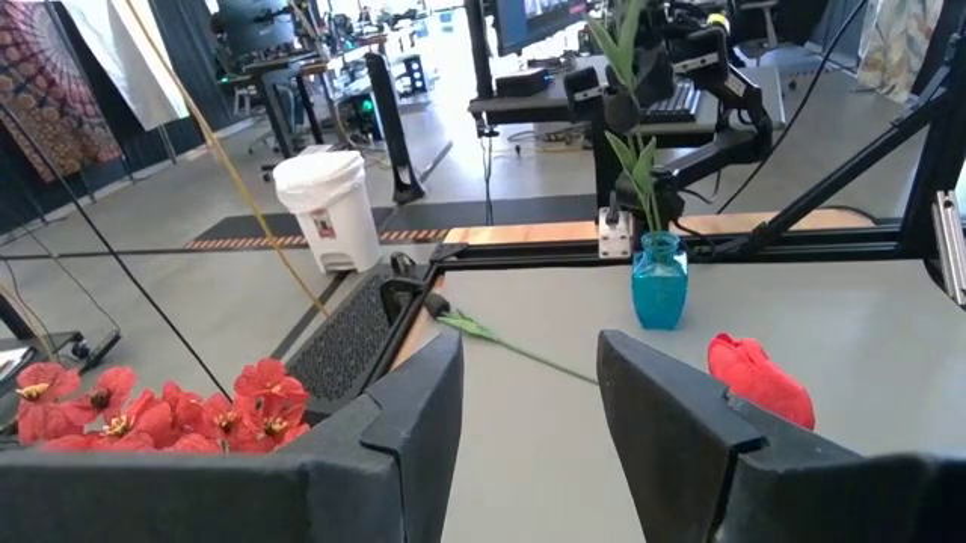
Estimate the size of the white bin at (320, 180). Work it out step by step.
True span ~ 62.6 cm
Edges: (315, 154), (337, 271)
Apparent span = sqrt((337 - 315)**2 + (271 - 154)**2) = 119 px
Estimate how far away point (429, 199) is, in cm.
333.9
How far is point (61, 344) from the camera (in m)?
2.28
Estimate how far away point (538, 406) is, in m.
0.57
